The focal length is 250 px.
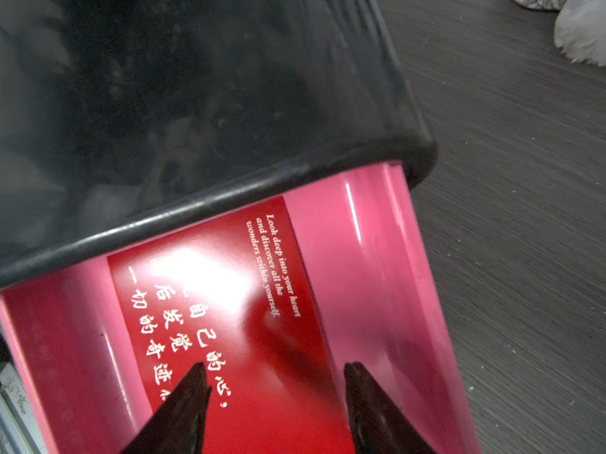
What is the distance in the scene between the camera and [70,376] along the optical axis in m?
0.090

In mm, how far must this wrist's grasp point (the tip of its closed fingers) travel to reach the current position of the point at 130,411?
67

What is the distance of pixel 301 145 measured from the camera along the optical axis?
0.221ft

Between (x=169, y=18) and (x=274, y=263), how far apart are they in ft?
0.285

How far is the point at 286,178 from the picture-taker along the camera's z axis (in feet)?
0.220

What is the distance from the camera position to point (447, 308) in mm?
216

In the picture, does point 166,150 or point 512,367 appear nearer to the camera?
point 166,150

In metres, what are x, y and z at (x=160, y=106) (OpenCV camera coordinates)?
(-0.045, -0.035, 0.077)

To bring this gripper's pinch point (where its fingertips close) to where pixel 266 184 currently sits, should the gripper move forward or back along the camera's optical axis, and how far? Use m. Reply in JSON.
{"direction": "back", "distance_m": 0.027}

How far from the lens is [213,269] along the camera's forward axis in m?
0.094

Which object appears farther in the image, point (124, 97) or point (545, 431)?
point (545, 431)

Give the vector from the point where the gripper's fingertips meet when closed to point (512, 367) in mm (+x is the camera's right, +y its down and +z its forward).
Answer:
(163, 47, 108)

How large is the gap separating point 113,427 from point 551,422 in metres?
0.274

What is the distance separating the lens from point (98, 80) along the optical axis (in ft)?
0.267

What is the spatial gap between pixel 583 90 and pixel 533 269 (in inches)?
5.81

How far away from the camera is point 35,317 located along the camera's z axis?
0.084m

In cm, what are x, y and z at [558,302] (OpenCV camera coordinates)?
(19.0, 5.3, 20.5)

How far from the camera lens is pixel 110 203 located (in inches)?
2.82

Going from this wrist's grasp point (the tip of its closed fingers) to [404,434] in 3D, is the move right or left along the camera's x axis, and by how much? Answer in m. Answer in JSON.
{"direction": "right", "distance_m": 0.031}

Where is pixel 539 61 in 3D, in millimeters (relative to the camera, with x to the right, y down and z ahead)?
(206, -135, 240)

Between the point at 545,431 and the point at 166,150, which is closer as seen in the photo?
the point at 166,150

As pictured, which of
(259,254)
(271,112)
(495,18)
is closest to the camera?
(271,112)

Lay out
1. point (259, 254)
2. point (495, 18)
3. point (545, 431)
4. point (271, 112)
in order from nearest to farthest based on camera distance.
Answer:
1. point (271, 112)
2. point (259, 254)
3. point (545, 431)
4. point (495, 18)

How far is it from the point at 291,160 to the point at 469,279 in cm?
21.2

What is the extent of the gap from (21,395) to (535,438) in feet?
1.645

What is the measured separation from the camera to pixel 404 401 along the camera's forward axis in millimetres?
104

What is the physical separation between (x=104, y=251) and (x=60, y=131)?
4.3 centimetres
